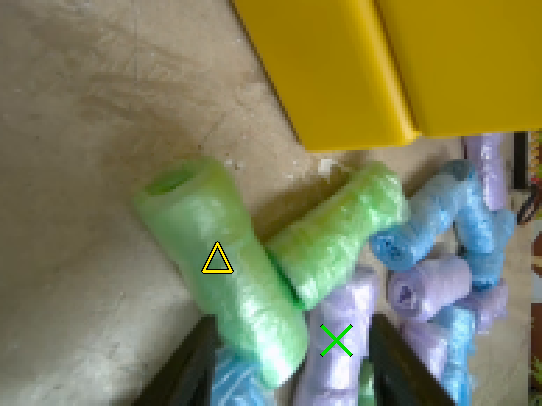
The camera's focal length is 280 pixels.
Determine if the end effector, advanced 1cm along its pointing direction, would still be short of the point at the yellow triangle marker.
Yes
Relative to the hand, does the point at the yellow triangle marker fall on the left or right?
Left
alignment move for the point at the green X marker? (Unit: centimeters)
Right: 2.2cm, then down: 6.4cm
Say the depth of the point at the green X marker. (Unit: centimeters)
16.1cm
